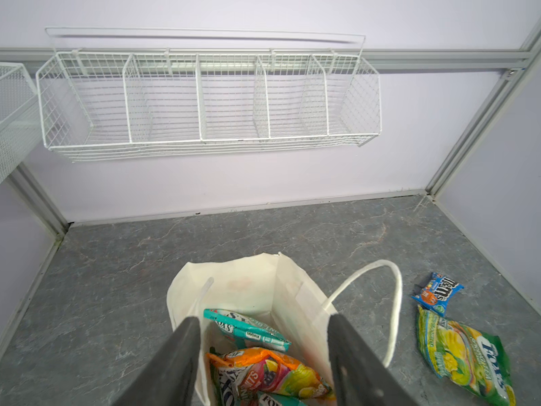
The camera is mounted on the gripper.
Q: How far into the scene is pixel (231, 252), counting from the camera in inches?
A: 23.2 inches
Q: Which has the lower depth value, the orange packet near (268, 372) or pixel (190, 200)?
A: the orange packet near (268, 372)
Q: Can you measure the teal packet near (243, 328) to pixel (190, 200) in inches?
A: 17.2 inches
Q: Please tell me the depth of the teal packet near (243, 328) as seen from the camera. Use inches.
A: 12.5 inches
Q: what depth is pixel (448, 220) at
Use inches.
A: 28.9 inches
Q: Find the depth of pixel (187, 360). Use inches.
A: 3.1 inches
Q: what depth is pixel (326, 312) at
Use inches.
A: 9.8 inches
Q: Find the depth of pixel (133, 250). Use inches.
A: 22.3 inches
